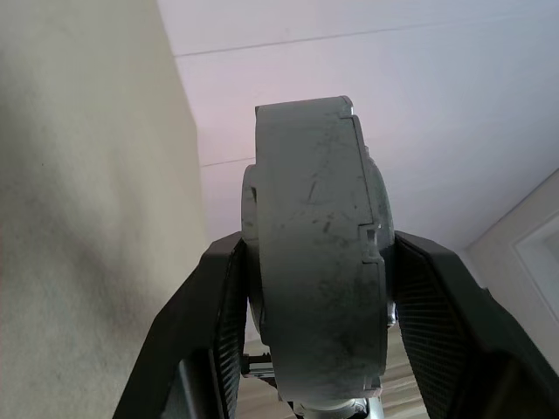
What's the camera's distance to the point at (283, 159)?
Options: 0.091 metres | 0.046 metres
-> 0.091 metres
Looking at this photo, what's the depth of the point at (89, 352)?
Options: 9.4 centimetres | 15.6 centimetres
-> 15.6 centimetres
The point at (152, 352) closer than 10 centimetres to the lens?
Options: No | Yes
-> Yes
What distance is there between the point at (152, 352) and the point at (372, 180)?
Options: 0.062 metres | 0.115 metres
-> 0.062 metres
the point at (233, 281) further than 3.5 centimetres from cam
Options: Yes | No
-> Yes
